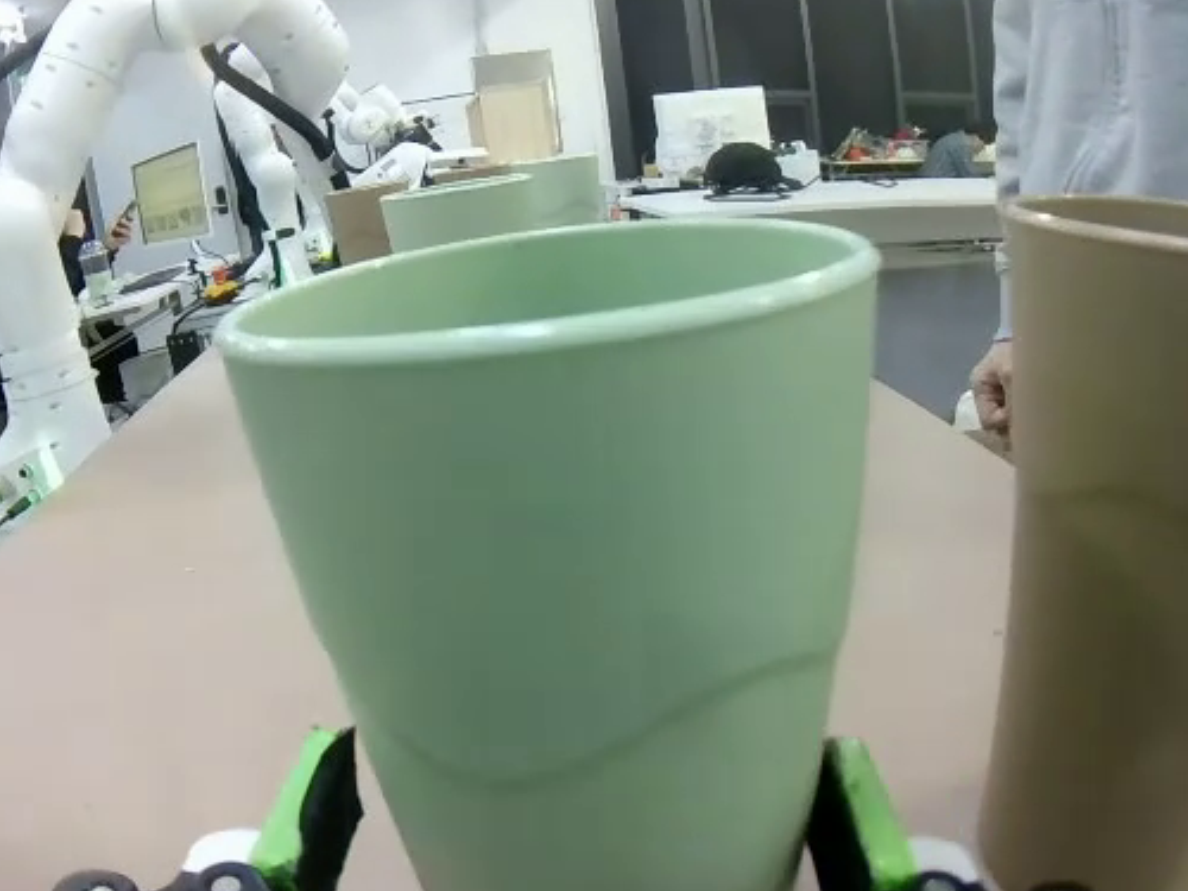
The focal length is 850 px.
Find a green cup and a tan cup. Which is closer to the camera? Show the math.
Green cup: at (561, 459), depth: about 7.1 cm
Tan cup: at (1148, 616), depth: about 12.5 cm
Comparison: 7.1 < 12.5
Closer to the camera: green cup
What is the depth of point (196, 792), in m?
0.258
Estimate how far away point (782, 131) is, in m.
6.021
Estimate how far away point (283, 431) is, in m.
0.079
